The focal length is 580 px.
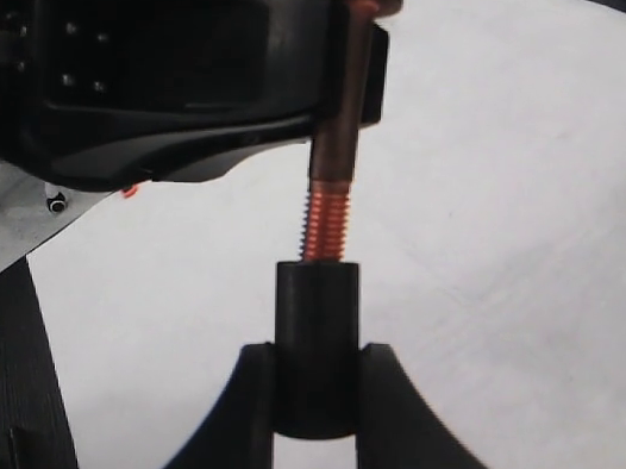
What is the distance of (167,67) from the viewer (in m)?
0.114

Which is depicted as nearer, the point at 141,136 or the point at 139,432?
the point at 141,136

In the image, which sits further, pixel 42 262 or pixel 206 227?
pixel 42 262

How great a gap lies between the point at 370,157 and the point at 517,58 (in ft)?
0.548

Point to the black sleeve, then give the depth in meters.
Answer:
[315,338], 0.112 meters

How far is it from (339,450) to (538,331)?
0.153 metres

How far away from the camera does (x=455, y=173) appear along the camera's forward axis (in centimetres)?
49.9

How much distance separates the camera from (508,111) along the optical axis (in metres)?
0.517

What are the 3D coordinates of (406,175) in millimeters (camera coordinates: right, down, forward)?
(83, -52, 519)

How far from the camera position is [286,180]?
0.575 m

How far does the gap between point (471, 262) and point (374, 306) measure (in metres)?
0.081

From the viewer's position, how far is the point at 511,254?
0.434 metres

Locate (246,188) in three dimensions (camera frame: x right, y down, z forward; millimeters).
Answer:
(-67, -46, 590)

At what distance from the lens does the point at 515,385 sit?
1.232 ft

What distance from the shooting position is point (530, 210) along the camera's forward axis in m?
0.451

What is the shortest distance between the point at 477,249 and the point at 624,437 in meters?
0.159

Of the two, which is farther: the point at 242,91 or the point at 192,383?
the point at 192,383

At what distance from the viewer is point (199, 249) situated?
56.7 centimetres
